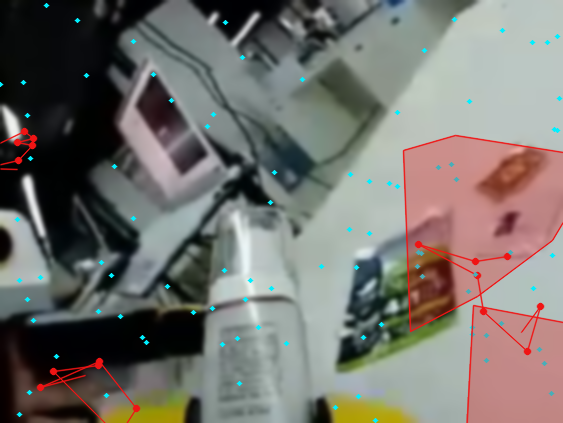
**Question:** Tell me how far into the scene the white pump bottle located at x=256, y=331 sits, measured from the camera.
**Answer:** 11.3 cm

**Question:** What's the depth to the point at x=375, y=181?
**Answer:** 61.3 cm

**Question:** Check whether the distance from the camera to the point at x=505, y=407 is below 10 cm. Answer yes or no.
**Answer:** no

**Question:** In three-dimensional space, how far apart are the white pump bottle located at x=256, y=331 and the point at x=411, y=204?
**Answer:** 39.4 cm

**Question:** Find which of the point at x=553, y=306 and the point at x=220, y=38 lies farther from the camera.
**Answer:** the point at x=220, y=38

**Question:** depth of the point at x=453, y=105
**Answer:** 59.4 cm

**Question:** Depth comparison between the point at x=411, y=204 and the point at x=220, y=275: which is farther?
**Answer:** the point at x=411, y=204

